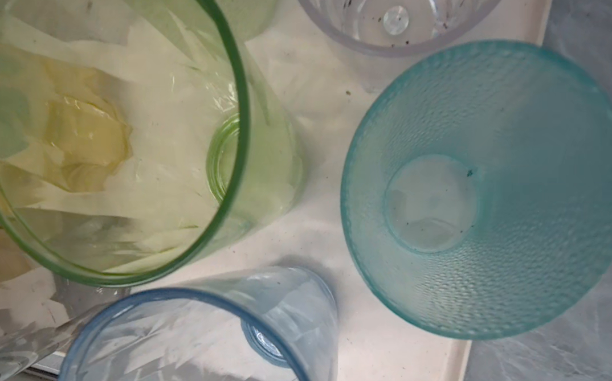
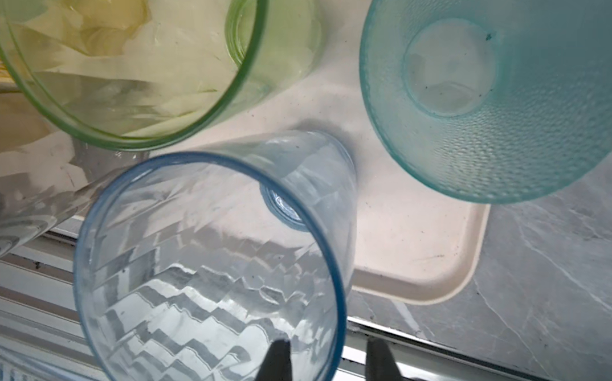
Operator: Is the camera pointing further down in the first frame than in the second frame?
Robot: no
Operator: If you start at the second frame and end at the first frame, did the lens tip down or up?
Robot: up
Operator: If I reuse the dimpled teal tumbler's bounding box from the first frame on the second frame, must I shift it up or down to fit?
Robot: up
